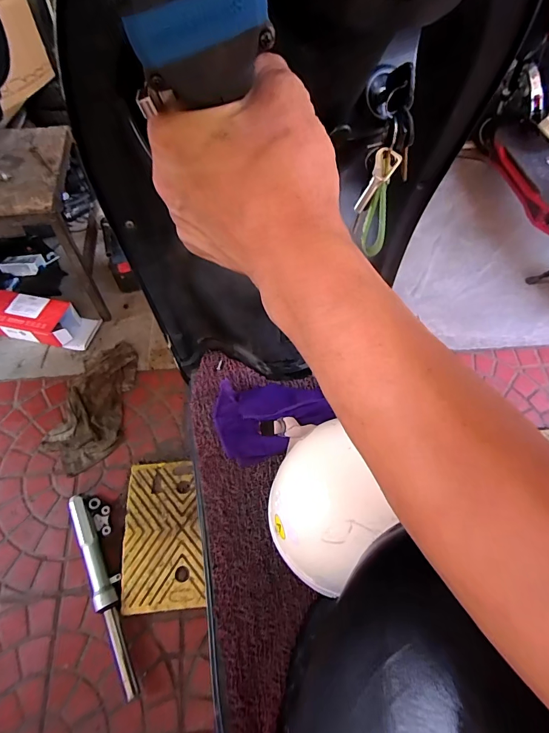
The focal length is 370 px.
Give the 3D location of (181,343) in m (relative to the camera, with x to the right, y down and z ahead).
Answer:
(-0.161, -0.041, 0.649)

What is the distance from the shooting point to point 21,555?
80.6 centimetres

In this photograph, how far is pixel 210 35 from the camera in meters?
0.143

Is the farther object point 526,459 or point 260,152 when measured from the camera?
point 260,152

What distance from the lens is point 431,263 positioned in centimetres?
124.4

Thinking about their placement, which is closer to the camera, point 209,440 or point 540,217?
point 209,440

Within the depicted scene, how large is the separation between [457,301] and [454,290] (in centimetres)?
4.7

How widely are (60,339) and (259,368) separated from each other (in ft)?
2.209

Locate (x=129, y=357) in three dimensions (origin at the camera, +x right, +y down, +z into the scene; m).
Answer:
(-0.391, -0.025, 1.012)

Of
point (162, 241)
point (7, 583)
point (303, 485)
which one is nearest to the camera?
point (303, 485)

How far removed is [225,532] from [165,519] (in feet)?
1.133

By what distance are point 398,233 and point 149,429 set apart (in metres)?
0.717

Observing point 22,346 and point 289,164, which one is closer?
point 289,164

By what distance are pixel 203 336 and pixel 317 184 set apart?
0.528m

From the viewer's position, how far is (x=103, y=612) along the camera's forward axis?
0.736 metres

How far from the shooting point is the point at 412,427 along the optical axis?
0.493 ft

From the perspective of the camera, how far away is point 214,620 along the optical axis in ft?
1.594

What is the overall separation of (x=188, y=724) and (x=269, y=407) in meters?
0.630

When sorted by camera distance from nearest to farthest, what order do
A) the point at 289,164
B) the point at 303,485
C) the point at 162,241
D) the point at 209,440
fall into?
the point at 289,164, the point at 303,485, the point at 162,241, the point at 209,440

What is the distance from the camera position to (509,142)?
132.7 centimetres

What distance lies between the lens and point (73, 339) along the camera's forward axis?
104.3cm

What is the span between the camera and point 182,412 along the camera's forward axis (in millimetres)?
951

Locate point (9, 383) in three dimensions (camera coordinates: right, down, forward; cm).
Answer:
(-69.1, 4.4, 97.5)
